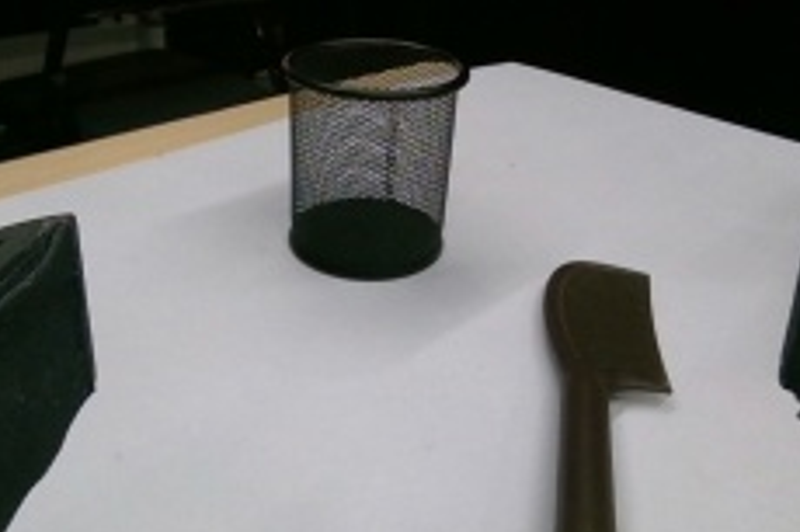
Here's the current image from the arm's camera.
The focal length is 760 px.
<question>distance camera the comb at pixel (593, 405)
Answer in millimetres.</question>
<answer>Close to 283mm.</answer>
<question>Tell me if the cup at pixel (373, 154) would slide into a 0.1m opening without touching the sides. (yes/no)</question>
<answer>Yes</answer>
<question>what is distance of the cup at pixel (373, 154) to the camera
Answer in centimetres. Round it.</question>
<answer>Around 35cm.</answer>
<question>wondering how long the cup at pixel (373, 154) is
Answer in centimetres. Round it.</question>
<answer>13cm, roughly.</answer>
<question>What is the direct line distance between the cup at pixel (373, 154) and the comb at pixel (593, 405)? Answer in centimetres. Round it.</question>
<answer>Around 15cm.</answer>
